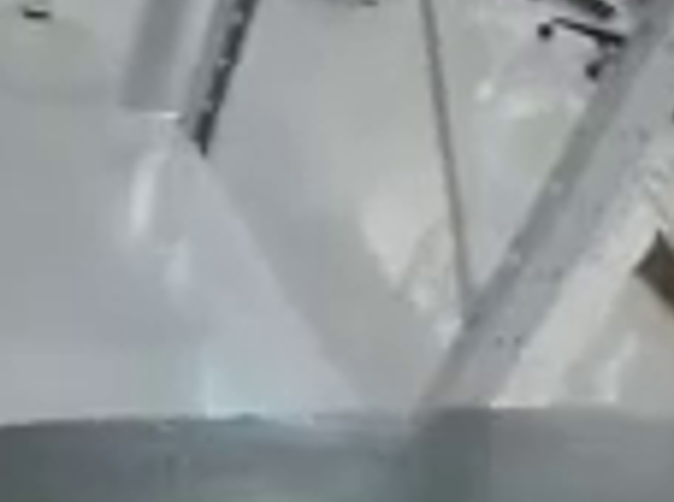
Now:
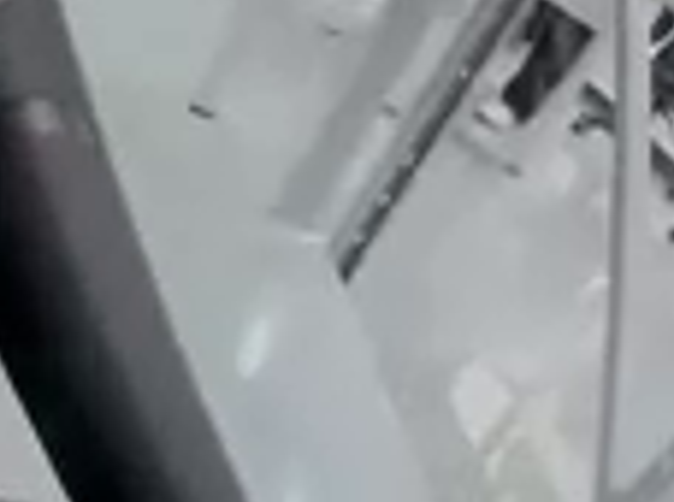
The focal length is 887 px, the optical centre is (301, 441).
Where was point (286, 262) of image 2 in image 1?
[145, 147]
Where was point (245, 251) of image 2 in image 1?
[104, 145]
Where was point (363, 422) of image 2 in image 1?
[242, 279]
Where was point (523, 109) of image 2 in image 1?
out of view
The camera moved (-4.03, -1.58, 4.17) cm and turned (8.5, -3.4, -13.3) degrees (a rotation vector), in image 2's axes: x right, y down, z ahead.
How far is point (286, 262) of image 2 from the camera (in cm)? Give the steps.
Same point in image 1: (145, 147)
Lens distortion: too large to triangulate
Depth ~ 98.0 cm
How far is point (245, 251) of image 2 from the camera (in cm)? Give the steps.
Same point in image 1: (104, 145)
Lens distortion: too large to triangulate
Depth ~ 95.0 cm
